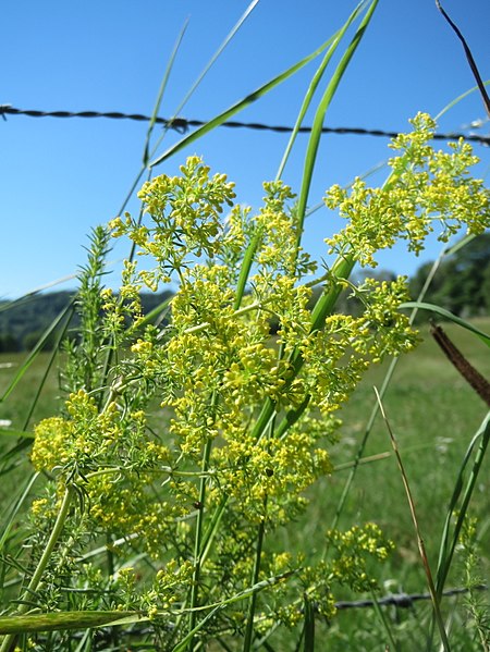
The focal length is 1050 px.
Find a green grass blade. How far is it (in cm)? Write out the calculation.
Pixel: (236, 107)
Edges: (149, 165), (328, 44)
Apparent size = sqrt((328 - 149)**2 + (165 - 44)**2) = 216 px
True size ~ 13.0 cm
Distance = focal length * true size / apparent size = 1050 * 13.0 / 216 = 63.2 cm
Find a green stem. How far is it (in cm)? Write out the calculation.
Pixel: (198, 539)
Edges: (190, 650), (213, 397)
Apparent size = sqrt((213 - 190)**2 + (650 - 397)**2) = 254 px
True size ~ 13.7 cm
Distance = focal length * true size / apparent size = 1050 * 13.7 / 254 = 56.6 cm
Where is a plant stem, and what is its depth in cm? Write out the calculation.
Pixel: (254, 594)
Edges: (246, 651), (262, 520)
Apparent size = sqrt((262 - 246)**2 + (651 - 520)**2) = 132 px
True size ~ 7.1 cm
Distance = focal length * true size / apparent size = 1050 * 7.1 / 132 = 56.5 cm
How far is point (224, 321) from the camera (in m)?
0.516
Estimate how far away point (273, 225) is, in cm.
54.8
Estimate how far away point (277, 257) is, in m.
0.543
